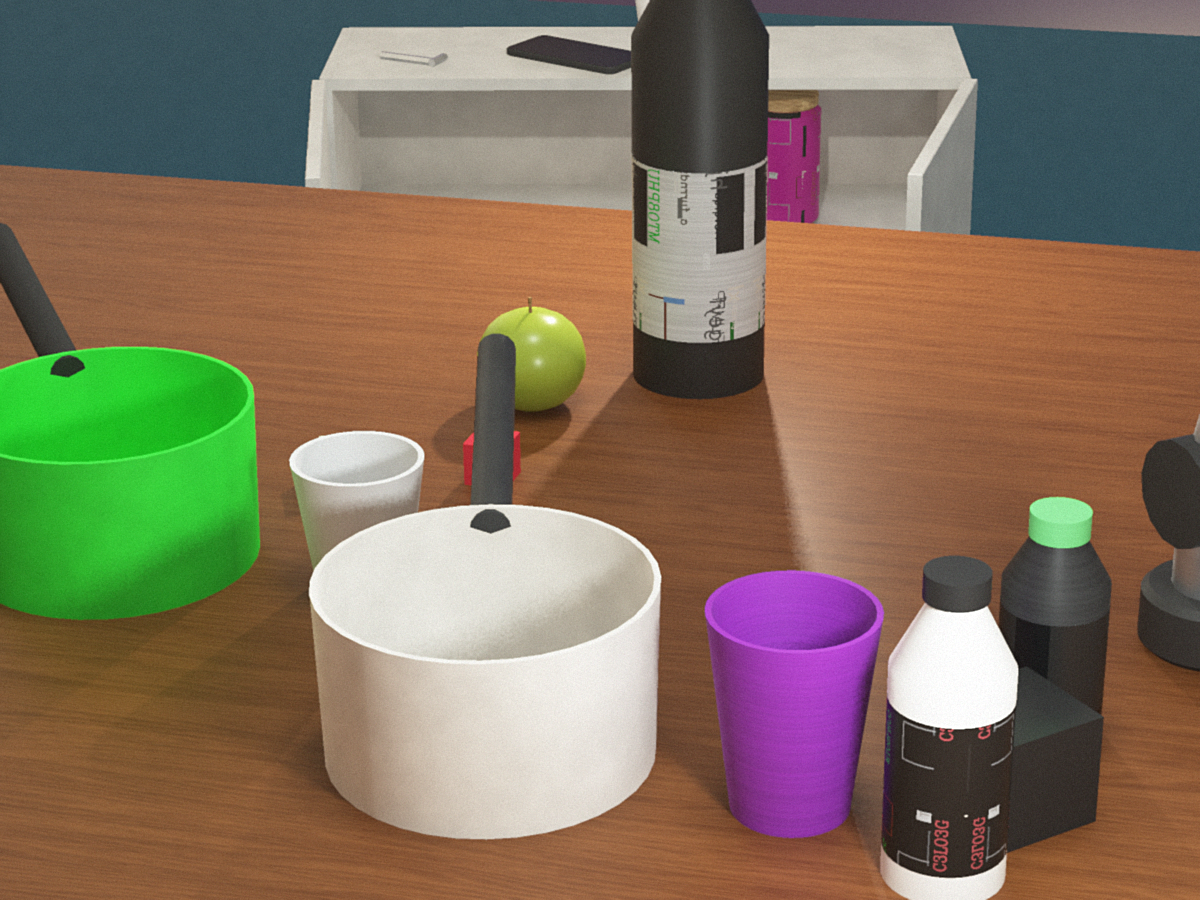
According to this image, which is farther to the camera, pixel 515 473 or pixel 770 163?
pixel 770 163

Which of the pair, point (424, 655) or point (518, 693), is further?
point (424, 655)

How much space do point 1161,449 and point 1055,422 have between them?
12.57 inches

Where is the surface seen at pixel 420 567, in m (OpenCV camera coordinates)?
(-0.092, 0.060, 1.330)

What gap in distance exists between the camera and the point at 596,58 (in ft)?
9.099

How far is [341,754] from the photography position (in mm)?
1239

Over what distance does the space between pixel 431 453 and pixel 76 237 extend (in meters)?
0.515

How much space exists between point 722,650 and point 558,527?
16.9cm

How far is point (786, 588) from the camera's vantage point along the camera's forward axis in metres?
1.235

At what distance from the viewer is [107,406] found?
1547 mm

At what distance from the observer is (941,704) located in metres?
1.120

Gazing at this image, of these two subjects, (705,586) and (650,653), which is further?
(705,586)

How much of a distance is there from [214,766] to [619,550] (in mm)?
228

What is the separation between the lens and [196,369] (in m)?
1.526

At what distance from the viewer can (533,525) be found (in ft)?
4.356

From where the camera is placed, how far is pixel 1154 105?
5.237m

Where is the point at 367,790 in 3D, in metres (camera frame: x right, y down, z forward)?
(-0.111, 0.162, 1.230)
